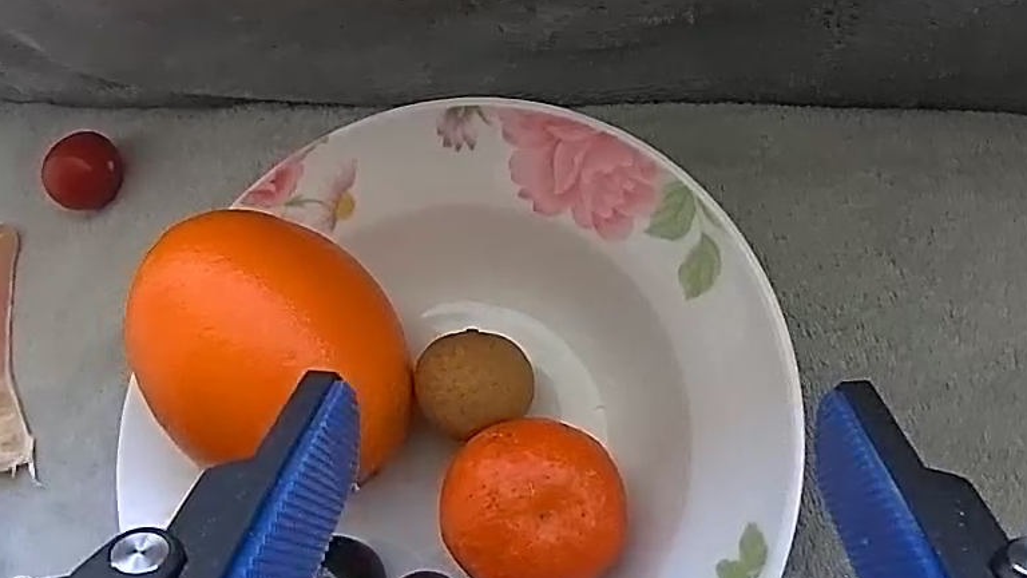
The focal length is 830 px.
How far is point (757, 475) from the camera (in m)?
0.16
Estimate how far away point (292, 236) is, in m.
0.18
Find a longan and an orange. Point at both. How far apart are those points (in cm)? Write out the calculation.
Longan: pixel (472, 386), depth ≈ 18.3 cm
Orange: pixel (256, 332), depth ≈ 16.2 cm
Gap in the image plane ≈ 4.6 cm
Depth gap = 18.3 − 16.2 = 2.1 cm
Straight-line distance = √(gap in the image plane² + depth gap²) = √(4.6² + 2.1²) = 5.1 cm
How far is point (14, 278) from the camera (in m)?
0.28
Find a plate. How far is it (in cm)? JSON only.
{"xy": [617, 272], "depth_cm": 19.7}
